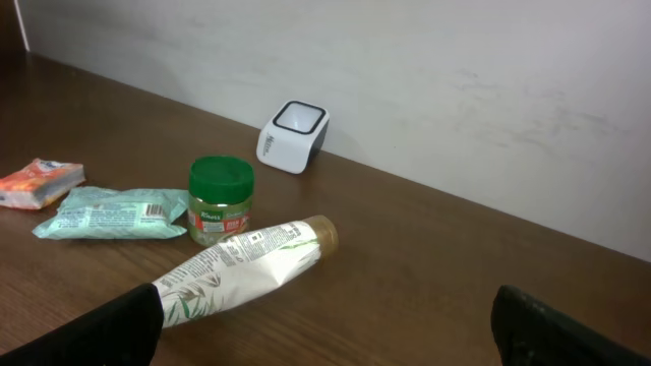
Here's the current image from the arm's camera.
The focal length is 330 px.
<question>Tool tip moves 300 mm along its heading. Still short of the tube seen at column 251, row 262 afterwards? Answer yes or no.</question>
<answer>no</answer>
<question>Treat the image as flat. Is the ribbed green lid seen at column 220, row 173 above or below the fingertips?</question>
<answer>above</answer>
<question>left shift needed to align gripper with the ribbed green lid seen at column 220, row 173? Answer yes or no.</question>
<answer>yes</answer>
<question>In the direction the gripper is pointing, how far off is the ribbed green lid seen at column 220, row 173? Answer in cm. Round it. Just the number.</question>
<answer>24</answer>
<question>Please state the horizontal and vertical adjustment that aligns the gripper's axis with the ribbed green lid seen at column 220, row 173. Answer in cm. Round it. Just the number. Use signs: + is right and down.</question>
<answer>-11, 6</answer>
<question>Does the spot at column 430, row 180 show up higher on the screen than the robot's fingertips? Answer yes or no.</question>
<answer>yes</answer>
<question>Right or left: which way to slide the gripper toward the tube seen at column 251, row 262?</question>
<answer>left</answer>
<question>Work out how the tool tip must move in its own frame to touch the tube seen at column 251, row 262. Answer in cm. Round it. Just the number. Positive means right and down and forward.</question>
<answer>-7, 12, 17</answer>
